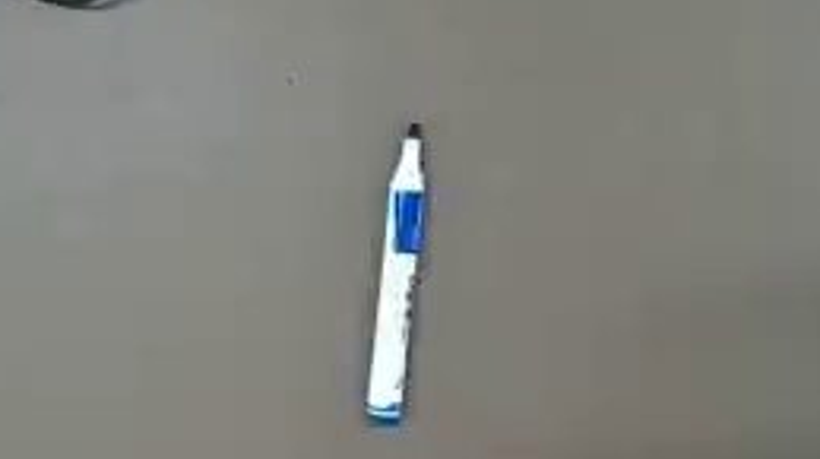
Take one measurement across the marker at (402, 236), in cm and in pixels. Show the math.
Actual span ≈ 13.5 cm
Endpoints: (383, 422), (414, 126)
Span in pixels = √((414 - 383)² + (422 - 126)²) = 298 px
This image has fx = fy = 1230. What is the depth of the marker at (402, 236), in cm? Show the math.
Distance from the camera = focal length × actual span / span in pixels = 1230 × 13.5 / 298 = 55.7 cm
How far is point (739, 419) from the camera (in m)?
0.571
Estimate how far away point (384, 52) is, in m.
0.555
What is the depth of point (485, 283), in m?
0.567
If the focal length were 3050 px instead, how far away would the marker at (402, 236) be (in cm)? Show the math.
Distance from the camera = focal length × actual span / span in pixels = 3050 × 13.5 / 298 = 138.2 cm
